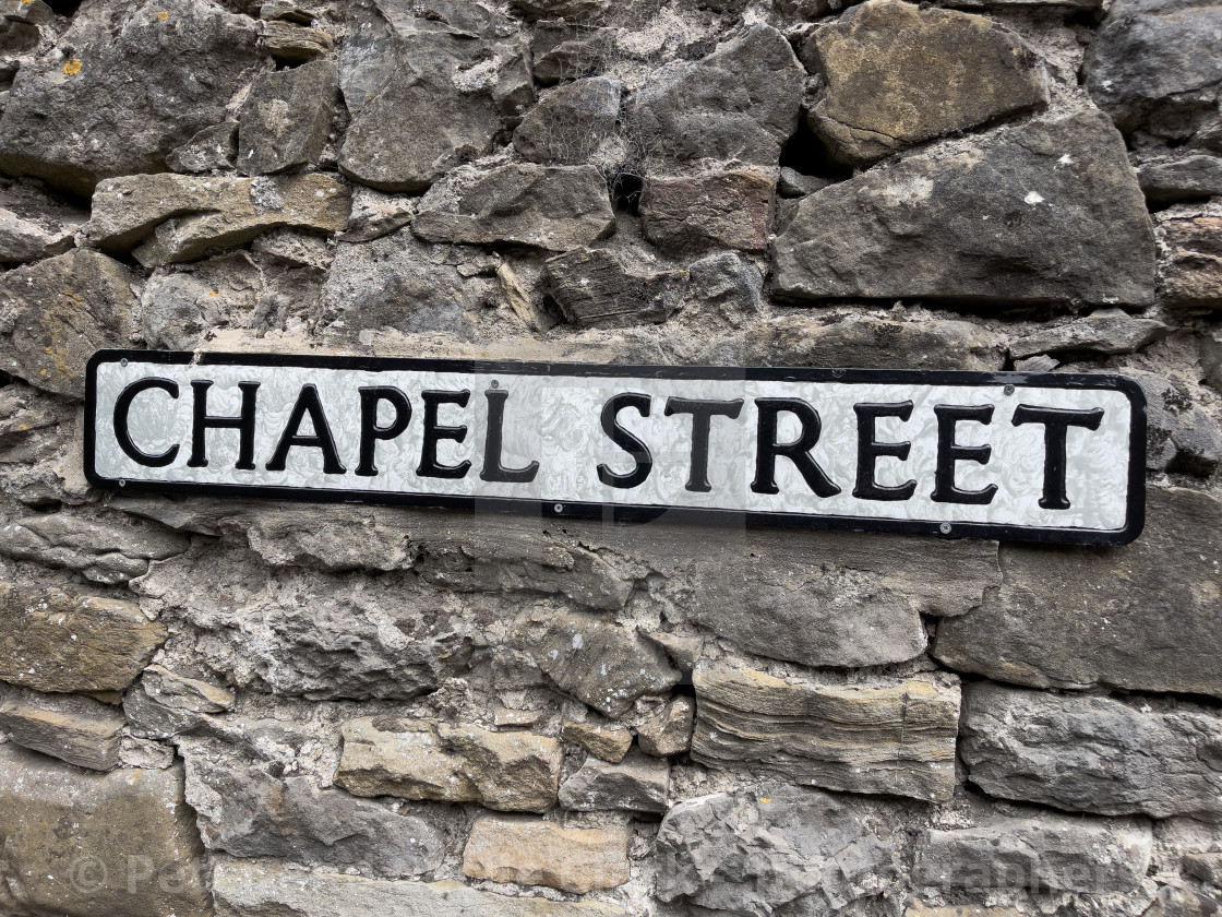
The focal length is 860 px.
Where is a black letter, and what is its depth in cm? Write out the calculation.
Pixel: (1056, 445)
Opposite edges: (1052, 509), (1058, 407)
Span in pixels = √((1058 - 1052)² + (509 - 407)²) = 102 px
Physical span ≈ 8.8 cm
Distance = focal length · physical span / span in pixels = 860 · 8.8 / 102 = 74.2 cm
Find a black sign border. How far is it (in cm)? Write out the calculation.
Pixel: (634, 511)
Opposite edges: (84, 416), (1140, 467)
Span in pixels = √((1140 - 84)² + (467 - 416)²) = 1057 px
Physical span ≈ 97.6 cm
Distance = focal length · physical span / span in pixels = 860 · 97.6 / 1057 = 79.4 cm
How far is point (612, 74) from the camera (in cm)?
85.1
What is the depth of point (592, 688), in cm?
81.4
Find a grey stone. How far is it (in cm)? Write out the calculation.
Pixel: (981, 223)
Opposite edges: (773, 248), (1142, 204)
Span in pixels = √((1142 - 773)² + (248 - 204)²) = 372 px
Physical span ≈ 33.6 cm
Distance = focal length · physical span / span in pixels = 860 · 33.6 / 372 = 77.7 cm
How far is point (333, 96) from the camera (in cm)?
88.8
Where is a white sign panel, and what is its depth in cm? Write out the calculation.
Pixel: (635, 439)
Opposite edges: (93, 417), (1141, 461)
Span in pixels = √((1141 - 93)² + (461 - 417)²) = 1049 px
Physical span ≈ 97.6 cm
Distance = focal length · physical span / span in pixels = 860 · 97.6 / 1049 = 80.0 cm
